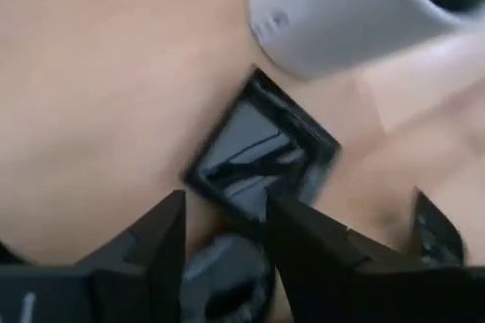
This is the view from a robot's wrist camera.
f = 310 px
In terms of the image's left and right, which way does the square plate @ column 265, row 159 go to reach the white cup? Right.
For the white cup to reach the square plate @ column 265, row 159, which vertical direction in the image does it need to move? Down.
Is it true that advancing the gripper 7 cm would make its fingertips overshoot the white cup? Yes.
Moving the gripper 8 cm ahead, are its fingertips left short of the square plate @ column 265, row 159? No.
